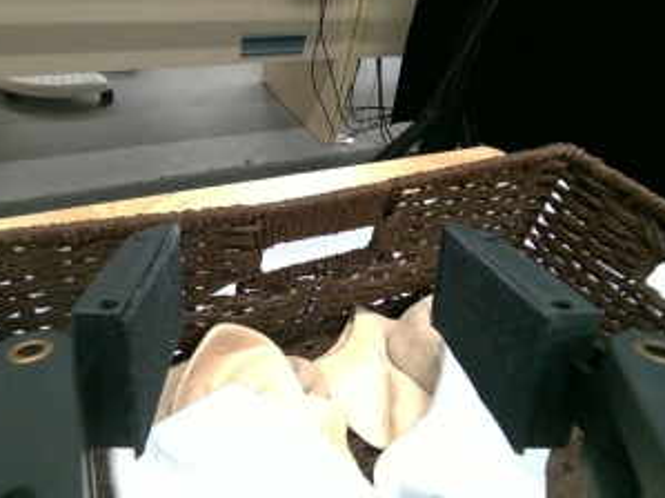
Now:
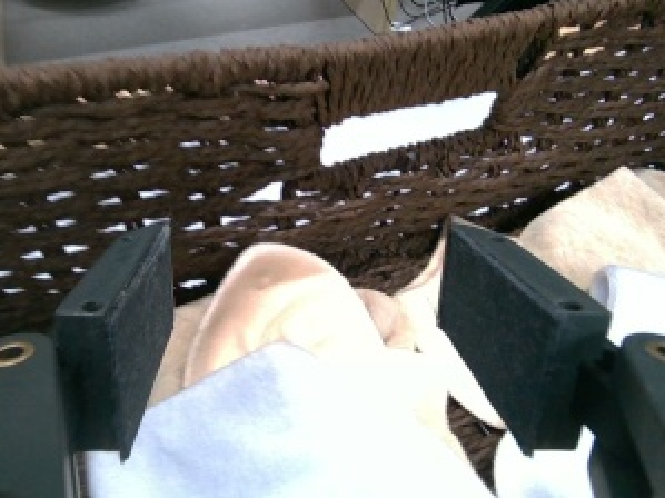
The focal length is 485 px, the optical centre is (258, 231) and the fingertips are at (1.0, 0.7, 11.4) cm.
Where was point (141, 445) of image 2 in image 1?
[147, 449]
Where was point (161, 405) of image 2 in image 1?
[159, 424]
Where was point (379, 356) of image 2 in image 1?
[301, 400]
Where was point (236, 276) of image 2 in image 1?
[206, 345]
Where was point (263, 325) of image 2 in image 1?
[223, 379]
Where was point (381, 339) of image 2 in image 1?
[303, 390]
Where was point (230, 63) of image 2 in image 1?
[206, 216]
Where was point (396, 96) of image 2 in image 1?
[307, 231]
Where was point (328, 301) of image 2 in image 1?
[267, 363]
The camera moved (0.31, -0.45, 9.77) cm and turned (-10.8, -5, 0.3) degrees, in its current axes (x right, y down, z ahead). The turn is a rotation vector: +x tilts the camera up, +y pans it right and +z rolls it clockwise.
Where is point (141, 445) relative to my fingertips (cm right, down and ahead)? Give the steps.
Same point in image 1: (147, 449)
Lens distortion: small
With the camera's turn undone = (147, 449) rotated by (10.8, 5, -0.3) degrees = (197, 345)
Disparity in y = 345 − 445 = -100 px
Pixels from centre = 345 − 231 = 114 px
Depth = (focal length × move down − pixels from centre × move ahead) / disparity = (485 × (-0.45) − 114 × 9.77) / (-100) = (-218.25 − 1113.78) / (-100) = -1332.03 / (-100) = 13.3 cm
Right of the camera = (x − centre x) × depth / focal length = (141 − 258) × 13.3 / 485 = -3.2 cm
Down from the camera = (y − centre y) × depth / focal length = (445 − 231) × 13.3 / 485 = 5.9 cm
From the fingertips = (right, down, depth) − fingertips = (-3.2, 5.9, 13.3) − (1.0, 0.7, 11.4) = (-4.2, 5.2, 1.9) cm
If I closed now, would that point be between the fingertips? no
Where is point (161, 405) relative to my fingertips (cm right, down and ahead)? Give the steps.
Same point in image 1: (159, 424)
Lens distortion: small
With the camera's turn undone = (159, 424) rotated by (10.8, 5, -0.3) degrees = (207, 323)
Disparity in y = 323 − 405 = -82 px
Pixels from centre = 323 − 231 = 92 px
Depth = (focal length × move down − pixels from centre × move ahead) / disparity = (485 × (-0.45) − 92 × 9.77) / (-82) = (-218.25 − 898.84) / (-82) = -1117.09 / (-82) = 13.6 cm
Right of the camera = (x − centre x) × depth / focal length = (161 − 258) × 13.6 / 485 = -2.7 cm
Down from the camera = (y − centre y) × depth / focal length = (405 − 231) × 13.6 / 485 = 4.9 cm
From the fingertips = (right, down, depth) − fingertips = (-2.7, 4.9, 13.6) − (1.0, 0.7, 11.4) = (-3.7, 4.2, 2.2) cm
If I closed now, would that point be between the fingertips? no
